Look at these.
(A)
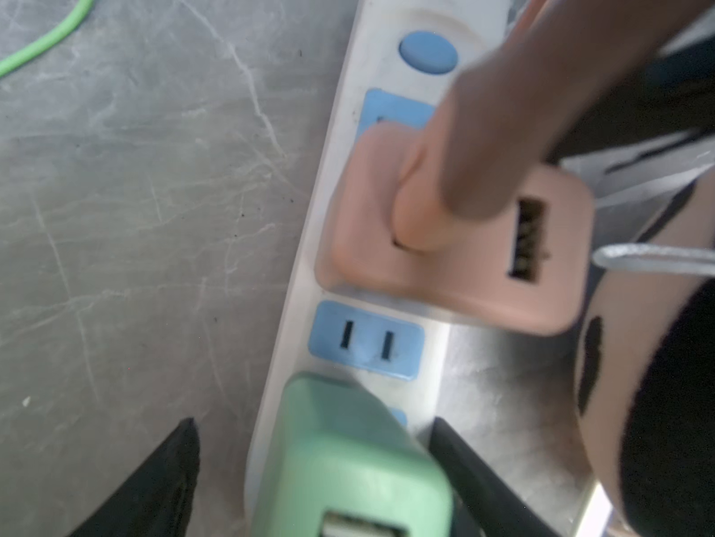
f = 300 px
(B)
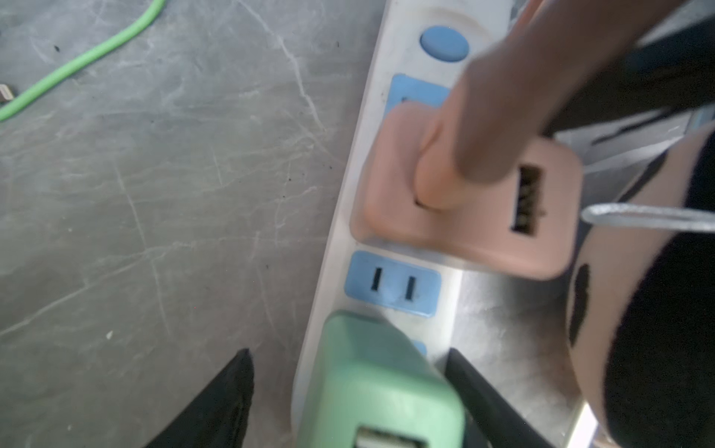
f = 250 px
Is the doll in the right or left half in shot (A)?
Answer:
right
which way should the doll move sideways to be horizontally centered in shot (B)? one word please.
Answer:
left
